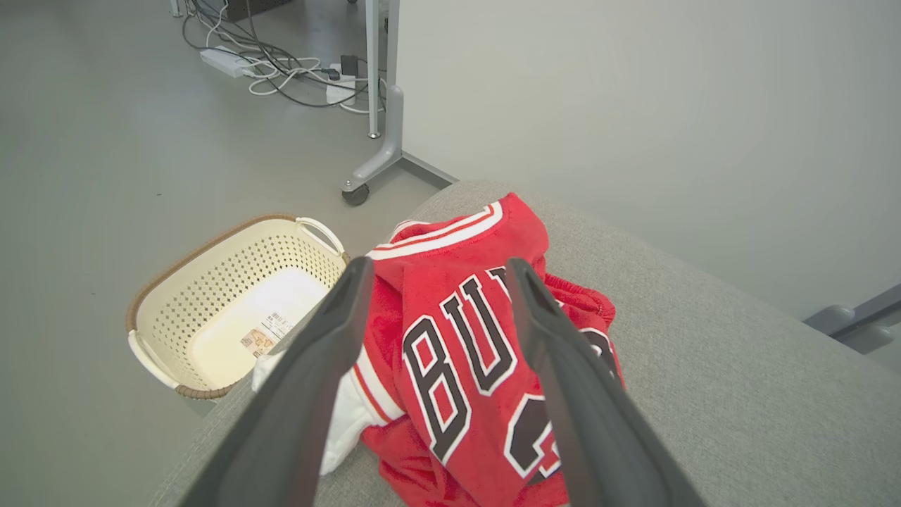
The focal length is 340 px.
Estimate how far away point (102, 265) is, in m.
0.694
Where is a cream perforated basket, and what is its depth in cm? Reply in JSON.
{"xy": [220, 307], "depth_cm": 59.5}
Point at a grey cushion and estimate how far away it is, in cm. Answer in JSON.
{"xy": [771, 407], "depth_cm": 27.7}
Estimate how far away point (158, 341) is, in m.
0.481
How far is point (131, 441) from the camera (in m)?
0.496
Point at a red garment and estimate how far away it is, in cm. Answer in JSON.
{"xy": [464, 446], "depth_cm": 16.0}
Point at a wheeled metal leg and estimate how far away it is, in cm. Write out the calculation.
Pixel: (355, 191)
Opposite edges: (355, 205), (402, 108)
Size in the image = sqrt((402 - 355)^2 + (205 - 108)^2) = 108 px
True size: about 27.9 cm
Distance = focal length * true size / size in the image = 340 * 27.9 / 108 = 87.8 cm
